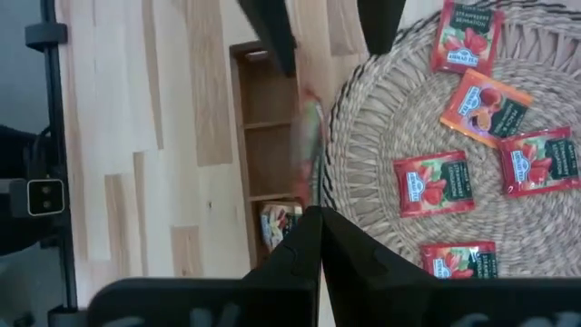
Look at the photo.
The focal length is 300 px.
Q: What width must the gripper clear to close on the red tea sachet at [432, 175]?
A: 7.4 centimeters
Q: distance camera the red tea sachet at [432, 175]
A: 32.1 centimeters
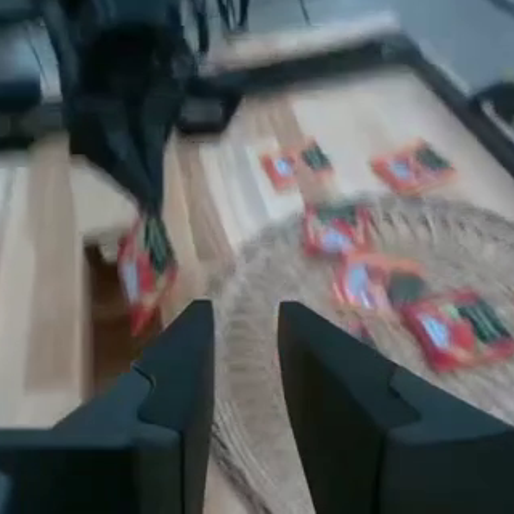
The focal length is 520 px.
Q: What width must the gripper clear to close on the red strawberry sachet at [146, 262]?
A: 3.6 centimeters
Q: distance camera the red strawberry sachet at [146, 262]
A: 33.5 centimeters
